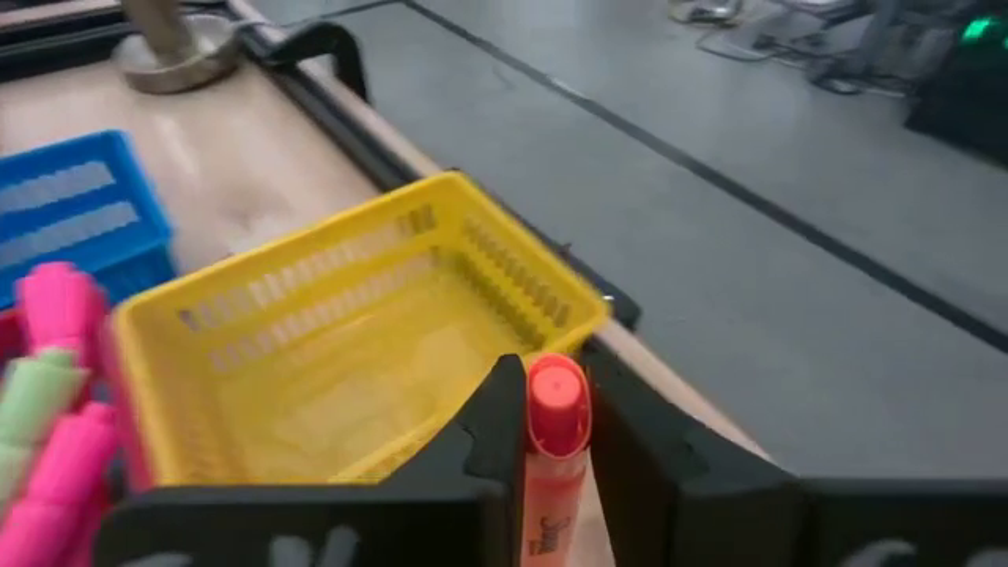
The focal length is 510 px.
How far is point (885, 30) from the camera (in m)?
2.315
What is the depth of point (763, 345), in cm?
130.5
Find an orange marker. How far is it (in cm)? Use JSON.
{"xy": [558, 383], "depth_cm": 9.6}
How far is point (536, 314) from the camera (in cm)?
22.5
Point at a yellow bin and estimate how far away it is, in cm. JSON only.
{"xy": [312, 352], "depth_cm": 24.0}
